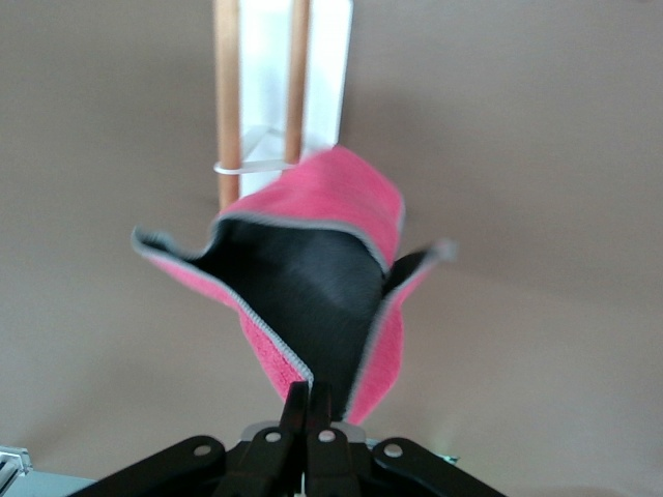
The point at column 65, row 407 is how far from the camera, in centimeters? 63.2 centimeters from the camera.
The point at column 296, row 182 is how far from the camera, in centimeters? 23.0 centimeters from the camera.
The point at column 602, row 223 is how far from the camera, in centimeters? 43.0 centimeters from the camera.
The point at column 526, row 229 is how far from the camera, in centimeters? 43.9 centimeters from the camera.
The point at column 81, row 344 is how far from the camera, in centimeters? 55.9 centimeters from the camera.
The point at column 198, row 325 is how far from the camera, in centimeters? 53.1 centimeters from the camera.
